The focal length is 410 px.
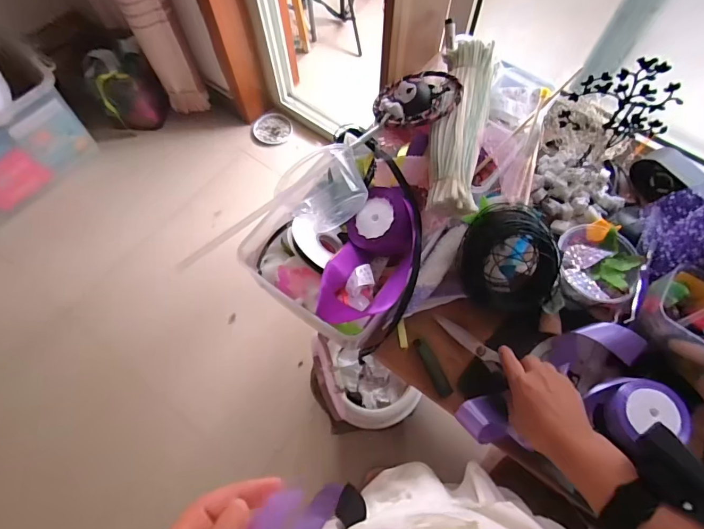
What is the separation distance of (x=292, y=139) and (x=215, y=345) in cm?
81.0

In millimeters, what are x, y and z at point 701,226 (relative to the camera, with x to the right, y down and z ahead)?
(434, -47, 492)

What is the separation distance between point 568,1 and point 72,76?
5.804 ft

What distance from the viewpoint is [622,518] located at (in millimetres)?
346

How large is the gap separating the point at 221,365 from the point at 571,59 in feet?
3.651

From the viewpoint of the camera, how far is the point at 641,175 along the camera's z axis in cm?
64.3

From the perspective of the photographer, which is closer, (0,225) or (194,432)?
(194,432)

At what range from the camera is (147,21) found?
1.215 meters

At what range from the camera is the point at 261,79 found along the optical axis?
1.483 meters

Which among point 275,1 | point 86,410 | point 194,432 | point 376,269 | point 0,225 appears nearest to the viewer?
point 376,269

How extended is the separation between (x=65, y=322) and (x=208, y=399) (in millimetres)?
806

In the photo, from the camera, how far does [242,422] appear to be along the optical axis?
3.729ft

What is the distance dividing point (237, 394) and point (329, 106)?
143.0 cm

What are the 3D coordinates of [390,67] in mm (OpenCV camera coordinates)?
(56, -285, 589)

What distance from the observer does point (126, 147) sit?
1.543 metres

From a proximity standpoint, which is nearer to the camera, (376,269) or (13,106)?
(376,269)

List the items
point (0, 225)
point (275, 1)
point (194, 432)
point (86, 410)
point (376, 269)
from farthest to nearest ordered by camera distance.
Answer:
point (86, 410) → point (0, 225) → point (275, 1) → point (194, 432) → point (376, 269)

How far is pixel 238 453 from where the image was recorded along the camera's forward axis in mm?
1110

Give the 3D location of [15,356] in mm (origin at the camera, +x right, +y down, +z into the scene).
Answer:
(-1177, 320, 1514)

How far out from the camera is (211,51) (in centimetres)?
137.9

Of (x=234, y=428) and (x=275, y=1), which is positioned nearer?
(x=234, y=428)

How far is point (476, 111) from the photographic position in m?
0.562

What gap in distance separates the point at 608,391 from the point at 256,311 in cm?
90.2
